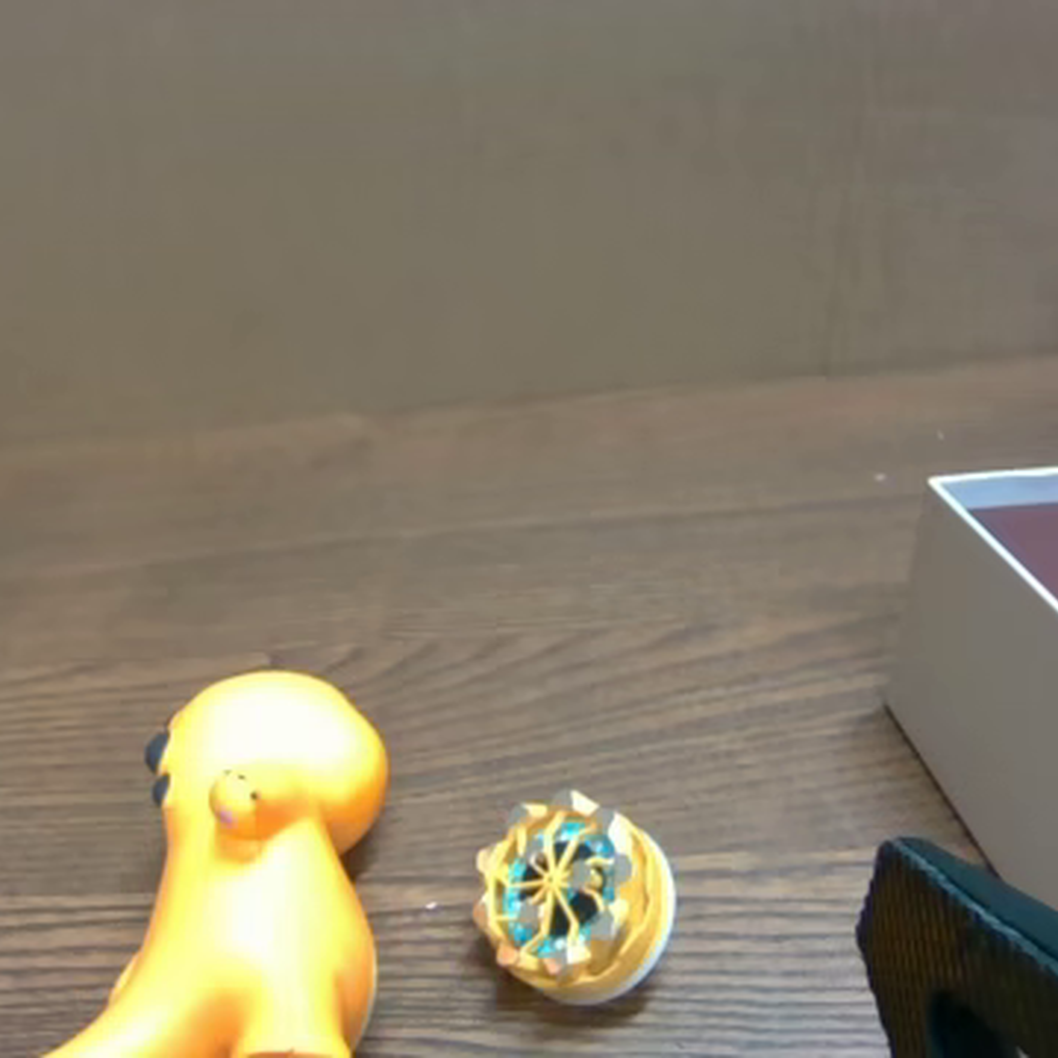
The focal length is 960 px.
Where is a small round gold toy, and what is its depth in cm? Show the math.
Location: (574, 909)
Edges: (495, 847), (659, 956)
Size in pixels = √((659 − 495)² + (956 − 847)²) = 197 px
True size ≈ 5.1 cm
Distance from the camera = focal length × true size ÷ size in pixels = 960 × 5.1 ÷ 197 = 24.9 cm
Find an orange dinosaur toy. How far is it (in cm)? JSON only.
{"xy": [248, 980], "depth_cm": 20.2}
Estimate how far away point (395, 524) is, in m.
0.488
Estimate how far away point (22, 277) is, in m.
0.575
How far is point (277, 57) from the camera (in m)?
0.509
